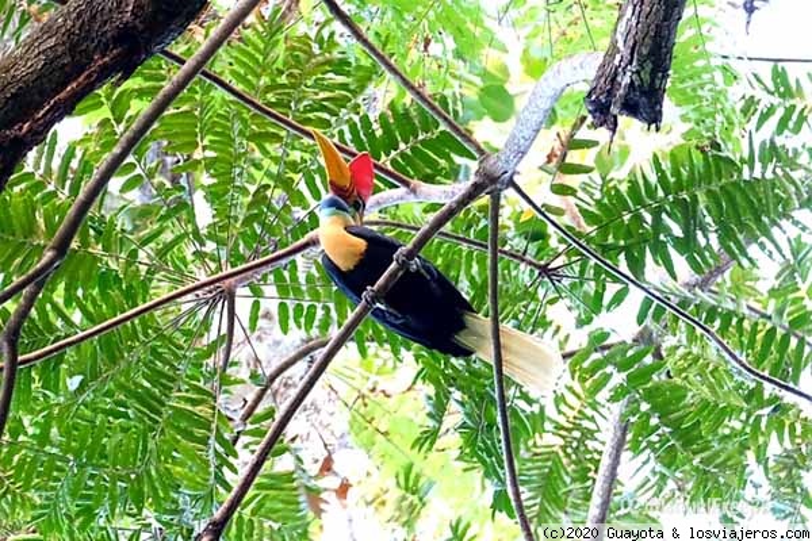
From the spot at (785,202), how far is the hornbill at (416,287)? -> roughly 0.69 meters
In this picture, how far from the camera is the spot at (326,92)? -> roughly 2.90 meters
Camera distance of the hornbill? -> roughly 2.67 meters
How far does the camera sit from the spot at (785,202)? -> roughly 2.69 meters
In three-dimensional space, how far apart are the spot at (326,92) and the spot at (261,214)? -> roughly 0.27 meters
